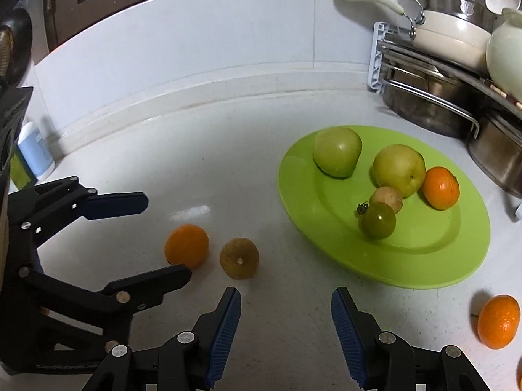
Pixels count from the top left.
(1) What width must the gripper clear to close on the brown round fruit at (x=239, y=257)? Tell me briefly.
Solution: The physical width of the brown round fruit at (x=239, y=257) comes out to 0.026 metres.
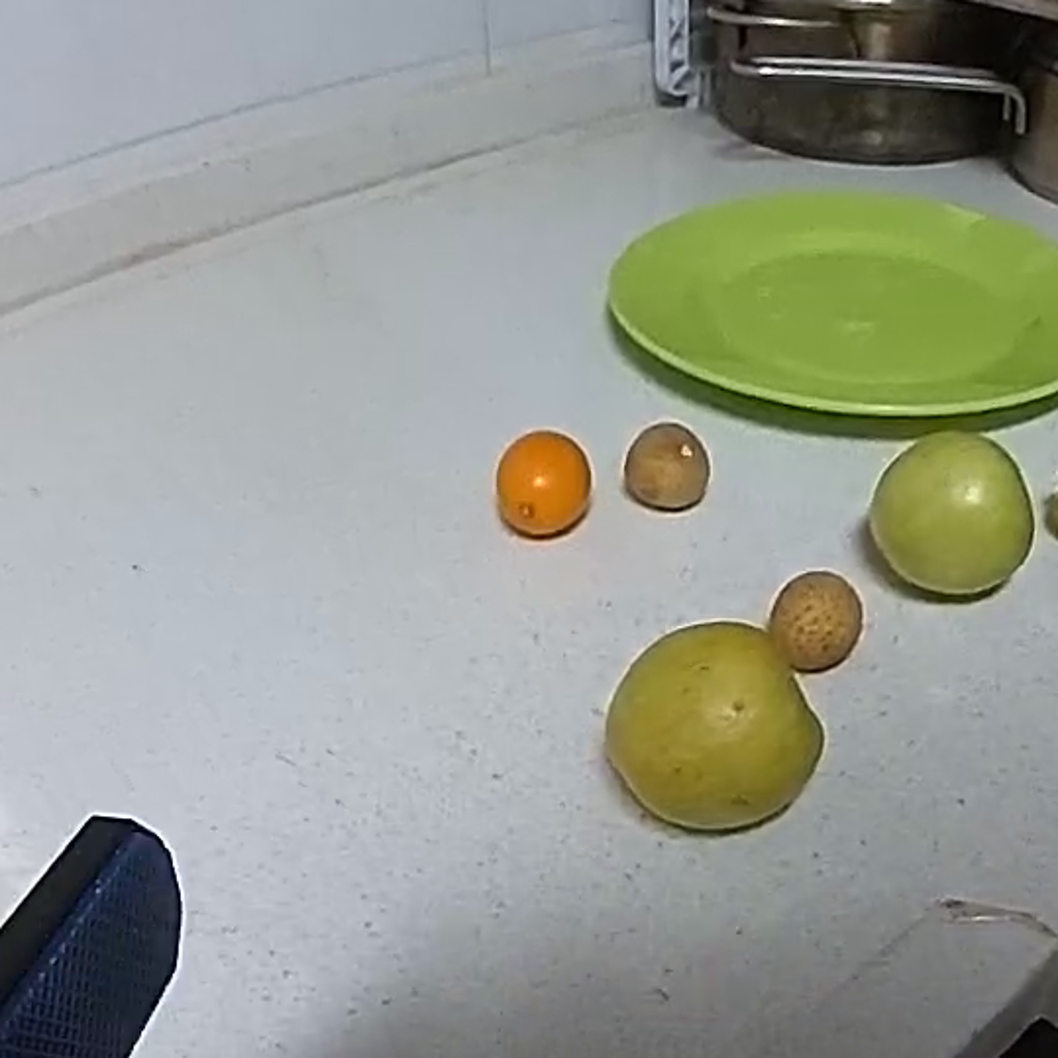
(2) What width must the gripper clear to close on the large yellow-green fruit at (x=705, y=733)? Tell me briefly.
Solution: The physical width of the large yellow-green fruit at (x=705, y=733) comes out to 0.047 metres.
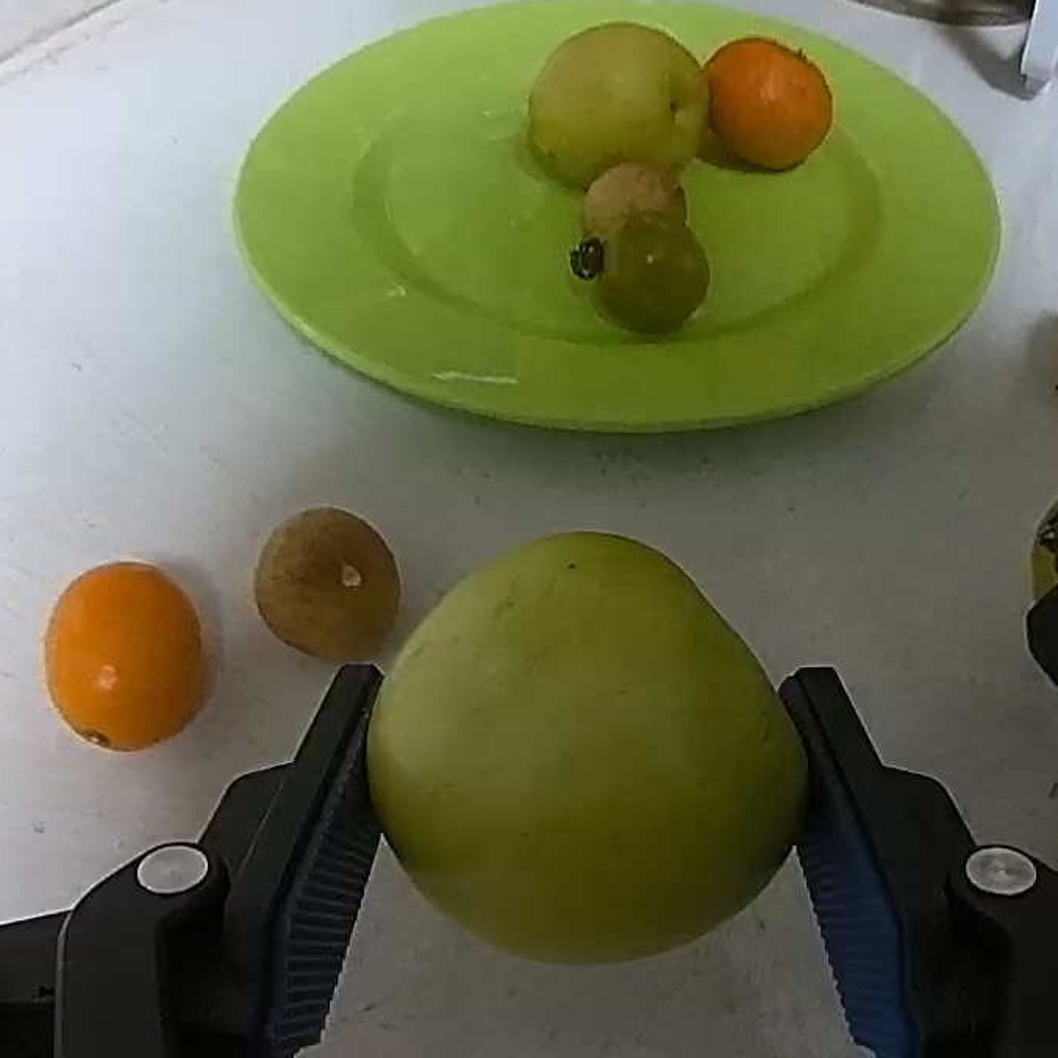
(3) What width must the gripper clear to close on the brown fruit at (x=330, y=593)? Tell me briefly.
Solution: The physical width of the brown fruit at (x=330, y=593) comes out to 0.027 metres.
